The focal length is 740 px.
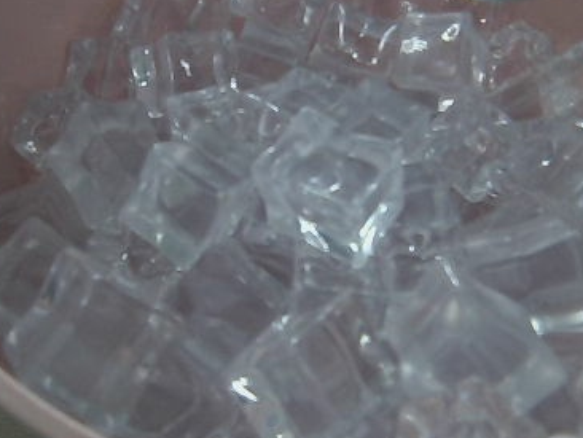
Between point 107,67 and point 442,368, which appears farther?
point 107,67

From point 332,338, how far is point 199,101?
7.3 centimetres

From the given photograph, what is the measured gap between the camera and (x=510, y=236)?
17.0 centimetres

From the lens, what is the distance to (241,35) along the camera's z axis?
8.31 inches

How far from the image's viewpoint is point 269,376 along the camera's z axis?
5.67 inches

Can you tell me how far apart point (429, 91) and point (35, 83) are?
10.7 centimetres

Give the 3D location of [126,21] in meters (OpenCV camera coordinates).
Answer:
(-0.047, -0.056, 0.208)

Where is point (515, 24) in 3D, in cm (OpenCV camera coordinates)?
(6.6, -5.8, 22.3)

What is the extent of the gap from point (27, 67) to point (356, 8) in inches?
3.81

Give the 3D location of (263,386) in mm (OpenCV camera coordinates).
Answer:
(-5, 32, 143)

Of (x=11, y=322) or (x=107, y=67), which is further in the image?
(x=107, y=67)

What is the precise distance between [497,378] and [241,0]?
130 mm

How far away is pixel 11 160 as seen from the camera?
0.18 meters

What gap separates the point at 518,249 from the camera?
16.7cm

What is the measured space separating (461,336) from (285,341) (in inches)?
1.34

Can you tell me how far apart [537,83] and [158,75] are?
104 millimetres

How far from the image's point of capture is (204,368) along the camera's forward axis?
145mm

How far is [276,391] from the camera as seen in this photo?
0.467ft

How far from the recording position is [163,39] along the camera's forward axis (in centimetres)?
20.3

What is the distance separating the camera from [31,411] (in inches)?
3.91
